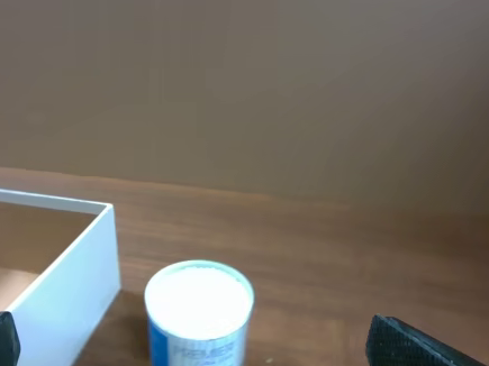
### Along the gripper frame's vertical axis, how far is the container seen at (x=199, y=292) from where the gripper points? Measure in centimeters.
11 cm down

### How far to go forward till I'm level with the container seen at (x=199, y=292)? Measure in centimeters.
15 cm

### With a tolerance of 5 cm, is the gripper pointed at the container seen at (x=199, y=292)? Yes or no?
no

